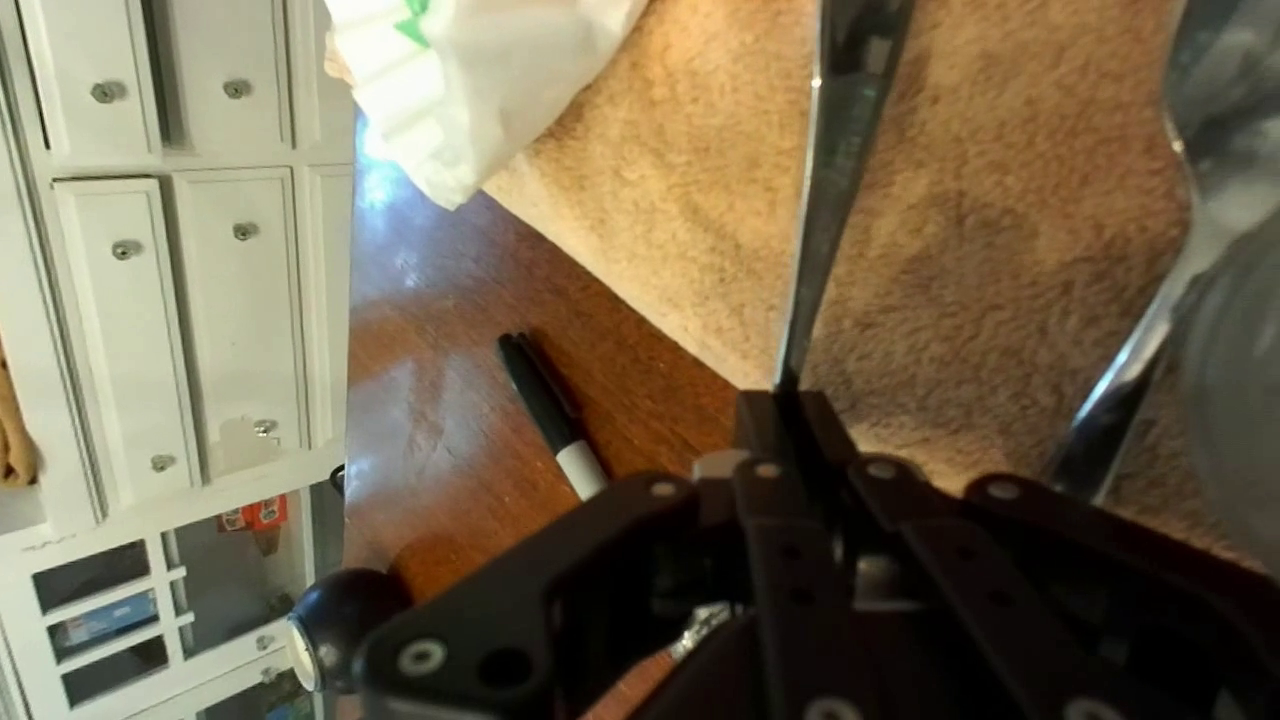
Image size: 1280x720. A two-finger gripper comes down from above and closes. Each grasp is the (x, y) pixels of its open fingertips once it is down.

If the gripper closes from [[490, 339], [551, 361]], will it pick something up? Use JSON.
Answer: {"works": false, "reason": "slips"}

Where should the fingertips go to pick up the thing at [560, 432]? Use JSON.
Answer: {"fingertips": [[505, 397], [543, 314]]}

